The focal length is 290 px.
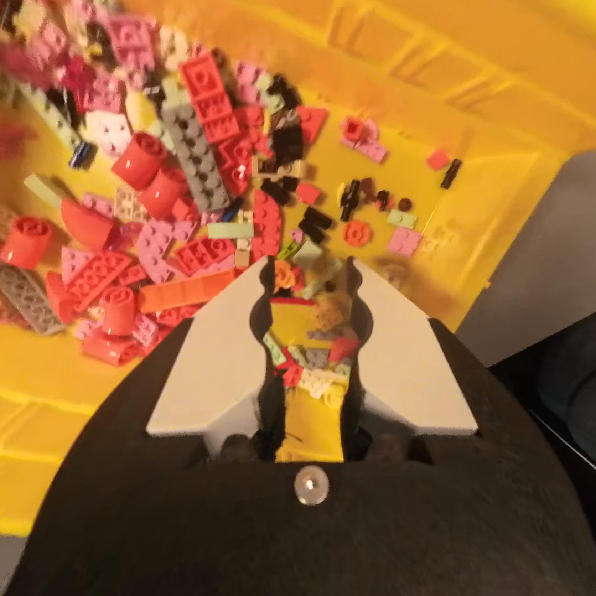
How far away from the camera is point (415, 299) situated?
16.5 centimetres

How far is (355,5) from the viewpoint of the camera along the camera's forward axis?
0.240ft

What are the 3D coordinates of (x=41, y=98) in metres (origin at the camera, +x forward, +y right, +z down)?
(0.142, -0.121, -0.095)

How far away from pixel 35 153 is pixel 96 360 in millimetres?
120

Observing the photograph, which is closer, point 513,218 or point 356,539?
point 356,539

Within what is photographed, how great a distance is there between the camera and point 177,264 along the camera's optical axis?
0.174 m

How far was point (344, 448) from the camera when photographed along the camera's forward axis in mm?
194

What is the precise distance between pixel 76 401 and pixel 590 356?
1.367ft

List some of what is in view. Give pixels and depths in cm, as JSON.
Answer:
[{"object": "yellow bin", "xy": [435, 58], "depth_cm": 8.1}]

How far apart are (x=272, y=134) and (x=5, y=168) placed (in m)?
0.143

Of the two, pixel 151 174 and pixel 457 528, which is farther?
pixel 151 174

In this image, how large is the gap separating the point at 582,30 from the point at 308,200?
0.114 meters

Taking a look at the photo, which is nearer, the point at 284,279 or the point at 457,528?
the point at 457,528

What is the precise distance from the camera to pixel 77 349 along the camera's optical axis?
19.3 cm

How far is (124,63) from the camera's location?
0.132 meters

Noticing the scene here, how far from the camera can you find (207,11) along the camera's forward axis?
4.11 inches

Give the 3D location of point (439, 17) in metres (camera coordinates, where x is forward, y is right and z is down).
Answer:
(0.066, 0.035, -0.069)

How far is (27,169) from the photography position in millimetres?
159
